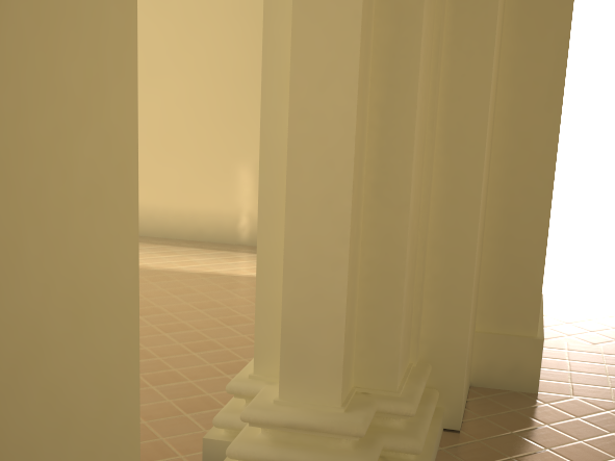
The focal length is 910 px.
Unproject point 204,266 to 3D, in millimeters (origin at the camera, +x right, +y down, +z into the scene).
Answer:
(-1187, 424, 10503)

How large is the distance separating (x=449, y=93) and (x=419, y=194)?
2.19 feet

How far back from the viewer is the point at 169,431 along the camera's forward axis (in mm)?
5703

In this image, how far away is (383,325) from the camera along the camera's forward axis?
5.11 m

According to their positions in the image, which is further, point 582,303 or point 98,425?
point 582,303

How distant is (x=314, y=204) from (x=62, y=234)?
4.21 meters

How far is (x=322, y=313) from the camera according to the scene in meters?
4.81

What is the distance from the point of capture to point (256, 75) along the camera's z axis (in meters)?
11.5

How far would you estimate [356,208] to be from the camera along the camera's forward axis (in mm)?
4824

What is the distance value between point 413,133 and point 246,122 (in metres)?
6.90

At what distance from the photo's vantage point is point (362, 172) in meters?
4.92

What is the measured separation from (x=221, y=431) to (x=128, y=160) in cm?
491

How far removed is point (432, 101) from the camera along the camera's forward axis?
540 centimetres

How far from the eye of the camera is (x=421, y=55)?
489 cm

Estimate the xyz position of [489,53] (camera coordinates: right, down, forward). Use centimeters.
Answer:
(107, -104, 548)

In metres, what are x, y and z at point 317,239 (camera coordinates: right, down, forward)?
(0.05, 0.05, 4.75)

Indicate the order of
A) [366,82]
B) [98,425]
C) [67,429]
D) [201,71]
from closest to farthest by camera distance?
[67,429]
[98,425]
[366,82]
[201,71]

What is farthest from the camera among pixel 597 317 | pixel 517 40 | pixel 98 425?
pixel 597 317

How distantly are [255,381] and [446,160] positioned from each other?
1.78 m

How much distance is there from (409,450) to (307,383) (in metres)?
0.70

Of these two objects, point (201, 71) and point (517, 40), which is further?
point (201, 71)

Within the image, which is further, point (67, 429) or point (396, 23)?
point (396, 23)

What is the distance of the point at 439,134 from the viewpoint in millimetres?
5624
